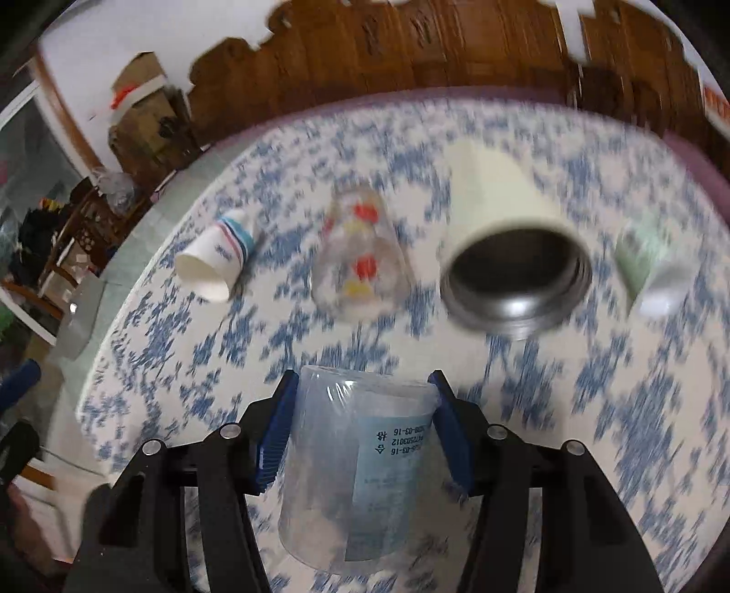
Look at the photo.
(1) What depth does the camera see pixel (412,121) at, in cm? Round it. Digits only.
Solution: 42
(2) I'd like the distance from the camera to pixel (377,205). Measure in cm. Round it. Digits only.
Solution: 21
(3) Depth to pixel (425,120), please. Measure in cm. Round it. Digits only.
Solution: 41
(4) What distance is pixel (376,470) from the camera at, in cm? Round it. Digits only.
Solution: 9
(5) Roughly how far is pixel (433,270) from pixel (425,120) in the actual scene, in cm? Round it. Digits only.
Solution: 36
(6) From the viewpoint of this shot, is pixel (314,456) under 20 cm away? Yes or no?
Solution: yes
